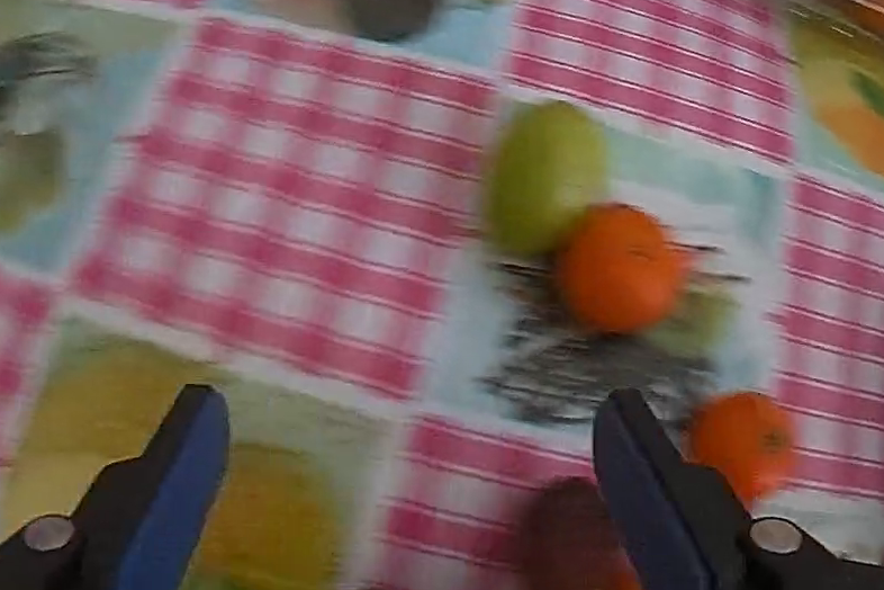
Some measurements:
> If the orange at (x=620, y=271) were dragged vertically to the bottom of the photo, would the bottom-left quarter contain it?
no
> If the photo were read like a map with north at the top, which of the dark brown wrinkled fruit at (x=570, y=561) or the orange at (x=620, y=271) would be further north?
the orange
